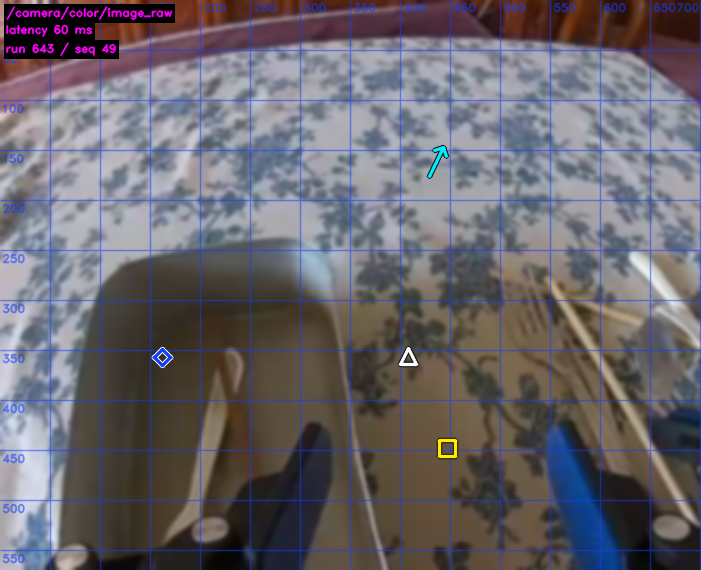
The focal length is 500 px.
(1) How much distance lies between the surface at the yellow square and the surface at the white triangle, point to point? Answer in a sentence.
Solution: It's about 5.7cm.
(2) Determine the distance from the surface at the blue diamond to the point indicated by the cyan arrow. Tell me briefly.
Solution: Close to 28.2cm.
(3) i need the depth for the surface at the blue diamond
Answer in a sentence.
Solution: The depth is 26.2cm.
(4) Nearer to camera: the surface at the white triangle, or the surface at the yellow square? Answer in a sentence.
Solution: I'd say the surface at the yellow square.
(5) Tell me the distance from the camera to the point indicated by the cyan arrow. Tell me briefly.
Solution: Close to 40.7cm.
